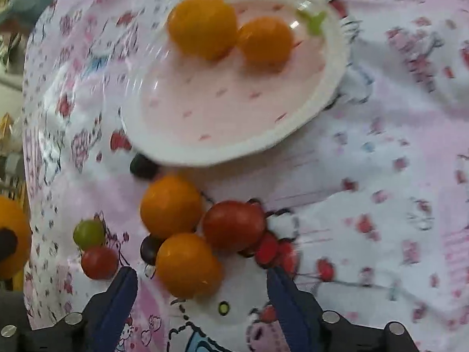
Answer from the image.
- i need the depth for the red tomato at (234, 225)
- Around 13.7 cm
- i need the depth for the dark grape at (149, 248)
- Around 17.2 cm
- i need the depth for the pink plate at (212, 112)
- Around 18.3 cm
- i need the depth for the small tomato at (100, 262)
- Around 18.8 cm
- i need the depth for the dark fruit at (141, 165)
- Around 19.5 cm
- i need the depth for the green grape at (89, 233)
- Around 20.2 cm
